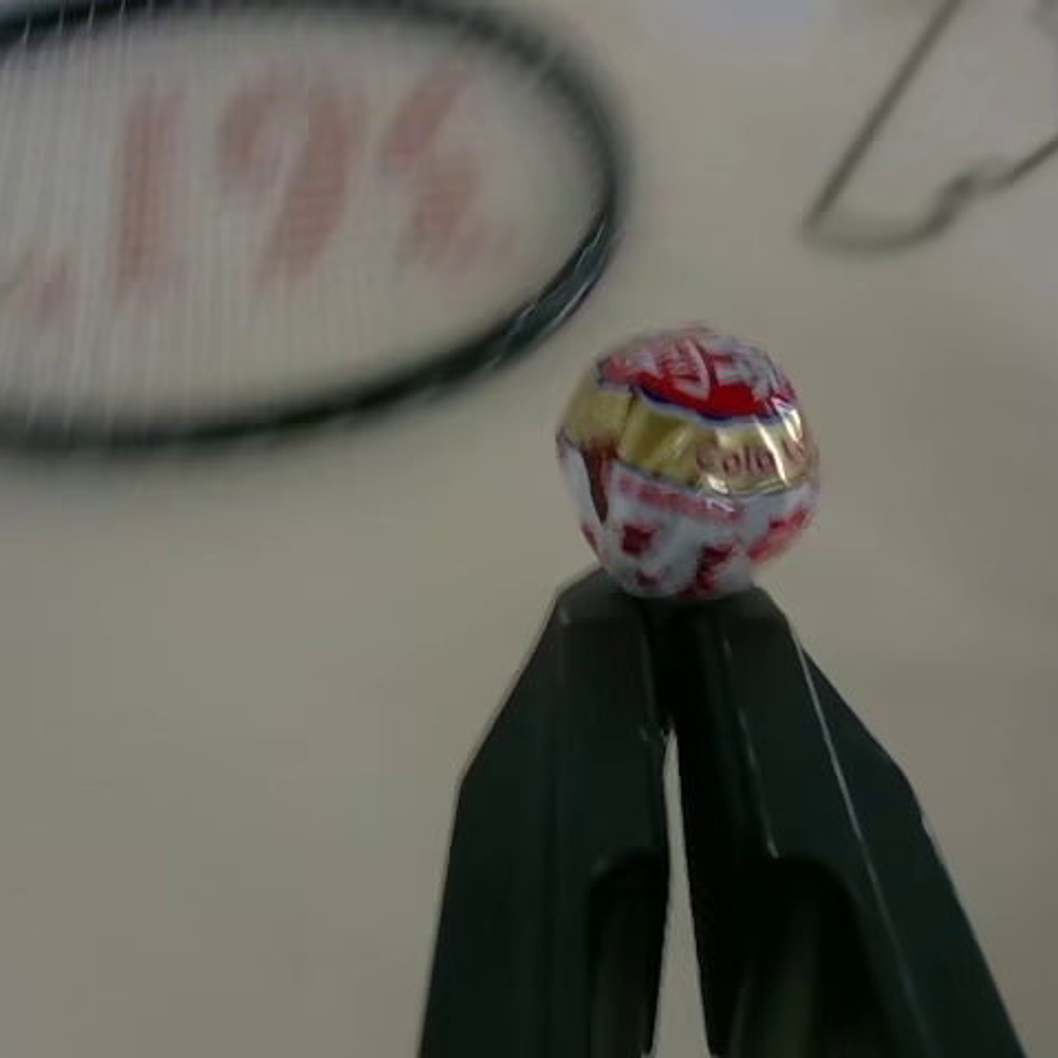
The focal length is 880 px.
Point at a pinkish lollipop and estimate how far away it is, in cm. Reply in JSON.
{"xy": [684, 463], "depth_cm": 7.6}
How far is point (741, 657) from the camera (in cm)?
7.3
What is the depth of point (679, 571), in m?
0.079
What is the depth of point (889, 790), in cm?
6.5
